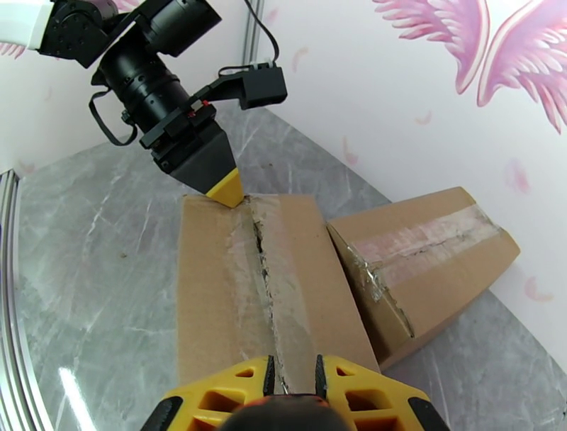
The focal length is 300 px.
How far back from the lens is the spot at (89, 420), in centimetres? ~21.0 centimetres
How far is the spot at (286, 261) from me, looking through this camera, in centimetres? ~23.4 centimetres
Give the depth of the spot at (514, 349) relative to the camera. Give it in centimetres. ~35.8 centimetres
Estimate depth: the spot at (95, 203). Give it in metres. ~0.453 metres
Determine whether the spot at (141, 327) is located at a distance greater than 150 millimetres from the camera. yes
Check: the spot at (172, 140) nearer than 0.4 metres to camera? yes
